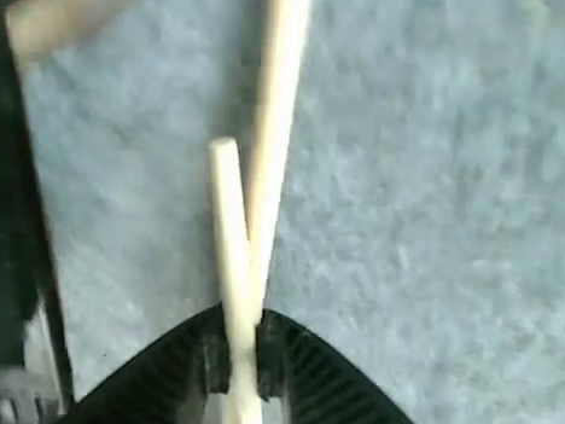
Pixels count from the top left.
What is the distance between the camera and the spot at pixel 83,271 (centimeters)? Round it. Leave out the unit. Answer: 14
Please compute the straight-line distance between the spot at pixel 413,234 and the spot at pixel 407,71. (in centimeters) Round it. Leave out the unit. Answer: 4
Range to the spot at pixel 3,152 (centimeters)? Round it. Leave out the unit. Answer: 13
